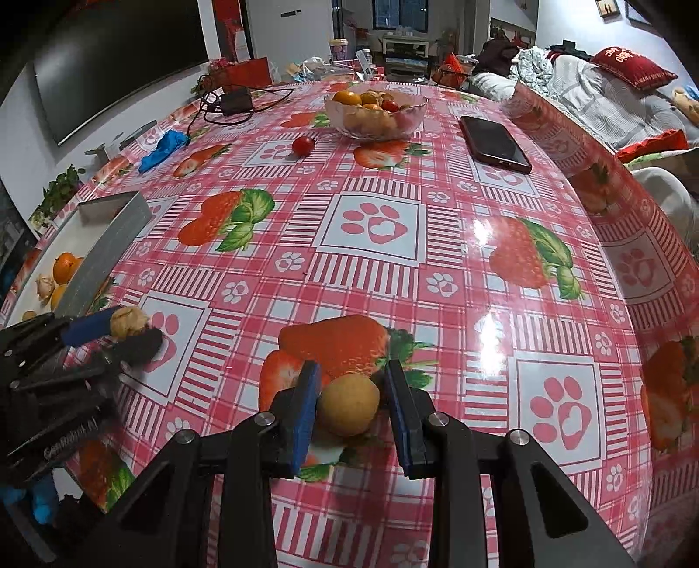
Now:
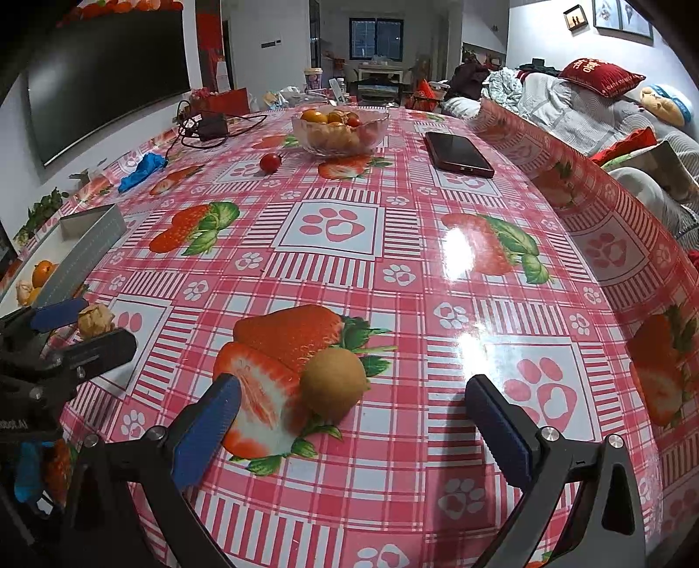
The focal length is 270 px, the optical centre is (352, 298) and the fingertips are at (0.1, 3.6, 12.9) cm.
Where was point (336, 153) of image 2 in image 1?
[372, 137]
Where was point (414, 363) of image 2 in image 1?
[454, 378]
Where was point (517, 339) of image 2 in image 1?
[546, 357]
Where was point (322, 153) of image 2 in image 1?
[357, 136]
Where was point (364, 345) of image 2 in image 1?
[409, 359]
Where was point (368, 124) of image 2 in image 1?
[407, 110]
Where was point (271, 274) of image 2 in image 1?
[315, 278]
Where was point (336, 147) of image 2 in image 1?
[372, 131]
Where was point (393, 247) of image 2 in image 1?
[436, 253]
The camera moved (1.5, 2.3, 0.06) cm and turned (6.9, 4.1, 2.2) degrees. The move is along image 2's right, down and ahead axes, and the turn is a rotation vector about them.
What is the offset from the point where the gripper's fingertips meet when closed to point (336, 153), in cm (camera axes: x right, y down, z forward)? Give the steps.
In image 1: (372, 137)
Lens distortion: too large to triangulate
Depth by eye ≈ 28.8 cm
Right of the camera ≈ -1.9 cm
Down from the camera ≈ -17.3 cm
Offset = (right, down, depth) − fingertips = (-1.9, -17.3, 28.8) − (0.1, 3.6, 12.9) = (-2.0, -20.9, 15.9) cm
Is that point where the fingertips would close? no
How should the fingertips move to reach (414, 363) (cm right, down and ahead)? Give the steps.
In image 1: (454, 378)
Lens distortion: too large to triangulate
Depth by eye ≈ 12.2 cm
Right of the camera = (x − centre x) × depth / focal length = (414 − 352) × 12.2 / 270 = 2.8 cm
Down from the camera = (y − centre y) × depth / focal length = (363 − 298) × 12.2 / 270 = 2.9 cm
Offset = (right, down, depth) − fingertips = (2.8, 2.9, 12.2) − (0.1, 3.6, 12.9) = (2.7, -0.7, -0.7) cm
Is that point where the fingertips would close? maybe
